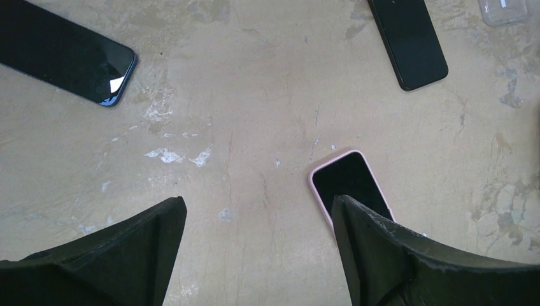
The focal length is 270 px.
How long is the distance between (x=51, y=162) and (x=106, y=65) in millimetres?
118

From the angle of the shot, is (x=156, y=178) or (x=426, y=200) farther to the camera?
(x=426, y=200)

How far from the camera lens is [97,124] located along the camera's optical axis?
0.296 metres

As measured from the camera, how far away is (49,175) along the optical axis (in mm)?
286

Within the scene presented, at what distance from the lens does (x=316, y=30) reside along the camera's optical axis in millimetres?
339

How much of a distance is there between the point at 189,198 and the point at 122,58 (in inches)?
6.71

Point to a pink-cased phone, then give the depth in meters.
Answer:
(347, 182), 0.324 meters

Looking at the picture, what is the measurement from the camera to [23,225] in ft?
0.920

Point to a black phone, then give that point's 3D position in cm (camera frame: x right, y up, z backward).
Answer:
(407,41), at (17.4, 14.9, -35.2)

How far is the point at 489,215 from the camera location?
1.191ft

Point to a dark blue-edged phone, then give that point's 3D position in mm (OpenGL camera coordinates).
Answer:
[63,54], at (-225, 108, -290)

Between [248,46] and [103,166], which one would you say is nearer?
[103,166]

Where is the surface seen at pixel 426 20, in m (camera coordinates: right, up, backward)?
(0.201, 0.179, -0.358)

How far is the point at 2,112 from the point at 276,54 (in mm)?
300

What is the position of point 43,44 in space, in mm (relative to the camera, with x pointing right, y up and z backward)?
(-245, 118, -288)

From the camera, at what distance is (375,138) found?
343 millimetres

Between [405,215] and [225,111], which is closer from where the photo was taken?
[225,111]

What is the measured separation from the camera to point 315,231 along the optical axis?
32.6 centimetres

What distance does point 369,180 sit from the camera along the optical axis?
0.327 metres

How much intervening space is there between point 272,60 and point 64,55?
22.6cm
